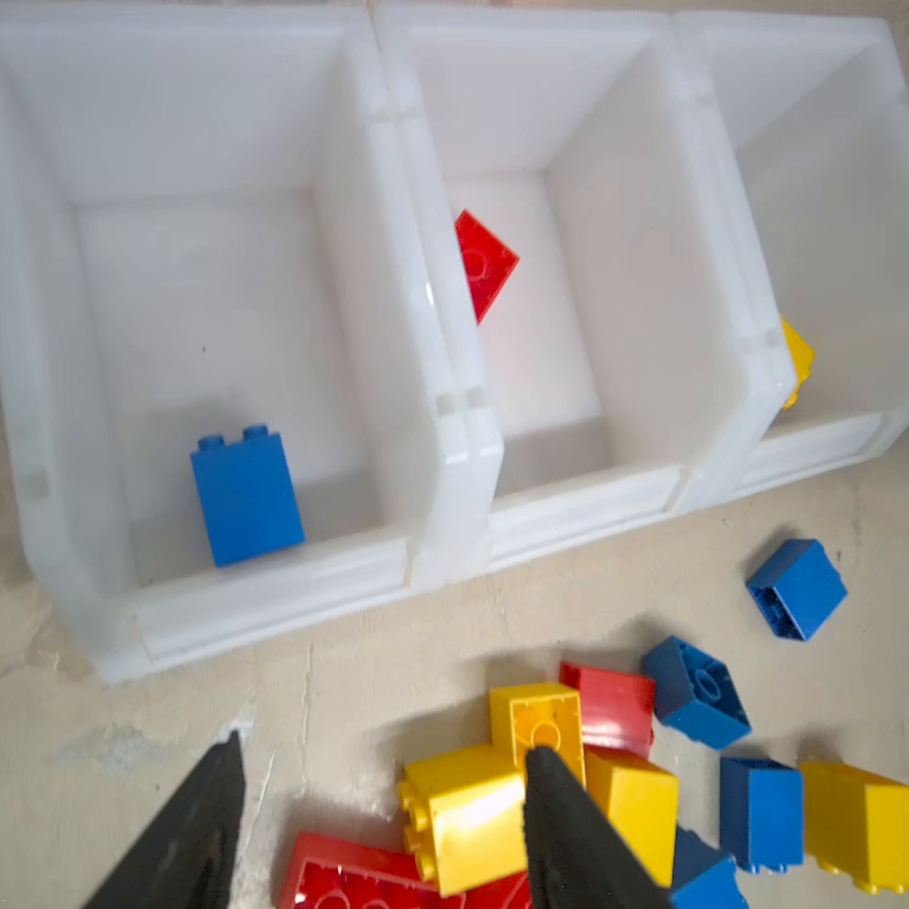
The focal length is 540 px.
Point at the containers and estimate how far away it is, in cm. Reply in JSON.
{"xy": [174, 629], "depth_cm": 17.3}
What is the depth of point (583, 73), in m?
0.212
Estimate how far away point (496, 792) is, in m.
0.204
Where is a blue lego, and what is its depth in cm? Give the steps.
Position in the image: (246, 496)
Edge pixels: (233, 442), (261, 555)
Span in the image = sqrt((261 - 233)^2 + (555 - 442)^2) = 116 px
Real span: about 3.8 cm
Depth = focal length * real span / span in the image = 540 * 3.8 / 116 = 17.7 cm
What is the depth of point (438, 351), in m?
0.165
